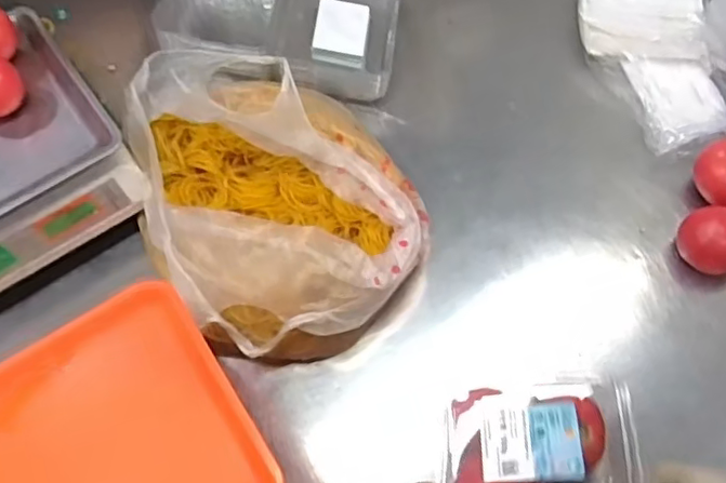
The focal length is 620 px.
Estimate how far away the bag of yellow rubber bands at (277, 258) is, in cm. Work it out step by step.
Opposite edges: (271, 56), (271, 361)
True size ≈ 31.1 cm
Size in the image = 361 - 56 = 305 px
Distance = focal length × true size / size in the image = 620 × 31.1 / 305 = 63.2 cm
